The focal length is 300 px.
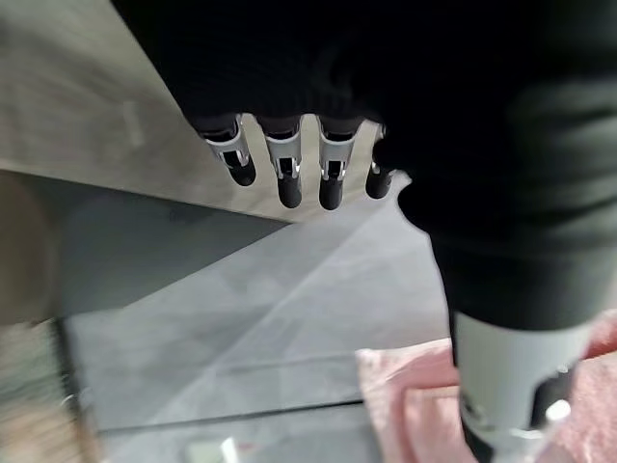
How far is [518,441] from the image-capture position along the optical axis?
0.10 m

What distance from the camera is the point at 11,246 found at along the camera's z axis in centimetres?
17.0

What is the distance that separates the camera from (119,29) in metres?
0.08

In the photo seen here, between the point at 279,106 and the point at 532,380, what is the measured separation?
95 millimetres

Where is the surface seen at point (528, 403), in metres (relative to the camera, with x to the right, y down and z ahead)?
(0.060, 0.043, 0.084)

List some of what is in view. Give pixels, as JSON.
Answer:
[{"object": "pink towel", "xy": [415, 405]}]

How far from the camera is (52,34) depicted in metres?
0.07

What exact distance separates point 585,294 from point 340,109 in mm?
67

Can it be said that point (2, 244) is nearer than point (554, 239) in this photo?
No

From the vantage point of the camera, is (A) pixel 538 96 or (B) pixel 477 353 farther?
(B) pixel 477 353

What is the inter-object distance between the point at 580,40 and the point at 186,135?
0.13 metres

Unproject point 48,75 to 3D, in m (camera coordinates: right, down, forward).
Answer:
(-0.074, -0.049, 0.082)

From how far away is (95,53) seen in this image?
3.19 inches

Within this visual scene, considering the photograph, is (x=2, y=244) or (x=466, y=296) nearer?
(x=466, y=296)

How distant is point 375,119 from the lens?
63 mm

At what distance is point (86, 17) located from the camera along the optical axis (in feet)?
0.23

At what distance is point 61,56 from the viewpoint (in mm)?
78

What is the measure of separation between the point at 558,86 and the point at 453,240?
0.109ft
